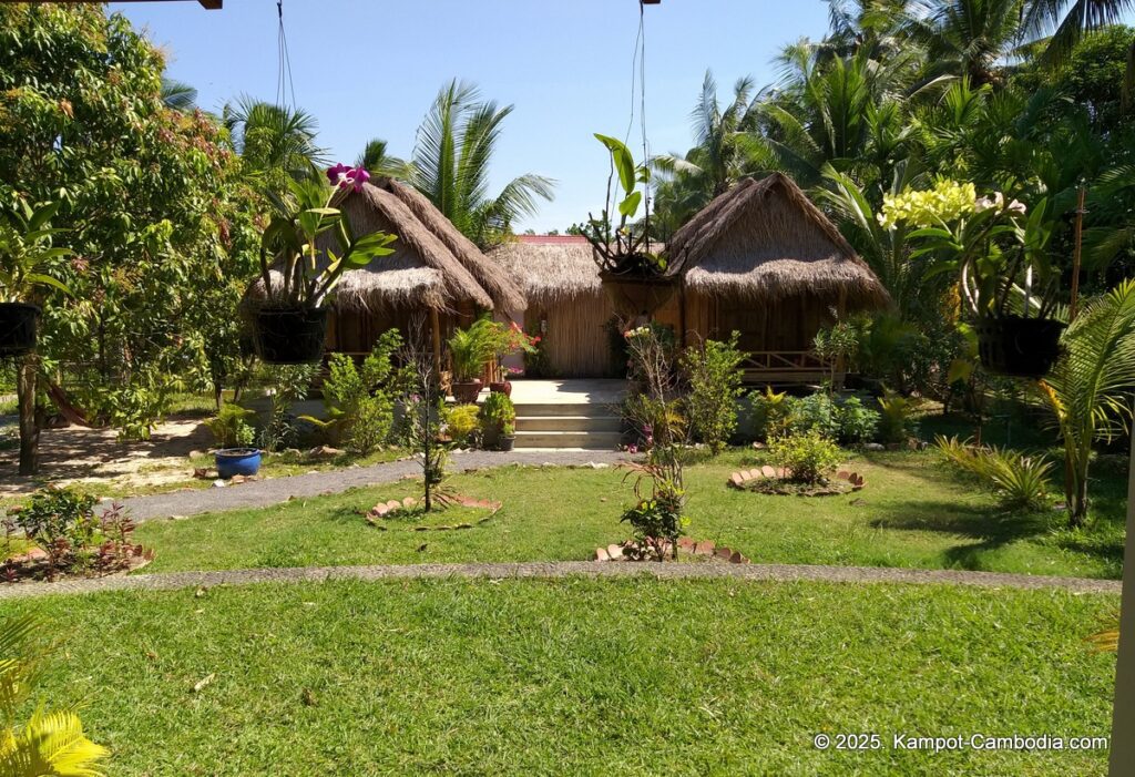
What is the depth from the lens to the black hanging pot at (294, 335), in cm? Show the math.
Edges: (255, 335), (325, 335)
Real size across the line of sight: about 32.1 cm
Size in the image = 325 - 255 = 70 px
Focal length: about 790 px
Depth = focal length * real size / size in the image = 790 * 32.1 / 70 = 362.3 cm
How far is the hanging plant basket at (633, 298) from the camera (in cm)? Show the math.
Edges: (600, 277), (675, 283)
Real size across the line of sight: about 35.9 cm
Size in the image = sqrt((675 - 600)^2 + (283 - 277)^2) = 75 px
Depth = focal length * real size / size in the image = 790 * 35.9 / 75 = 378.1 cm
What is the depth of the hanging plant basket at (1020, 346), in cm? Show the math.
Edges: (978, 346), (1060, 346)
Real size across the line of sight: about 33.1 cm
Size in the image = 1060 - 978 = 82 px
Depth = focal length * real size / size in the image = 790 * 33.1 / 82 = 318.9 cm
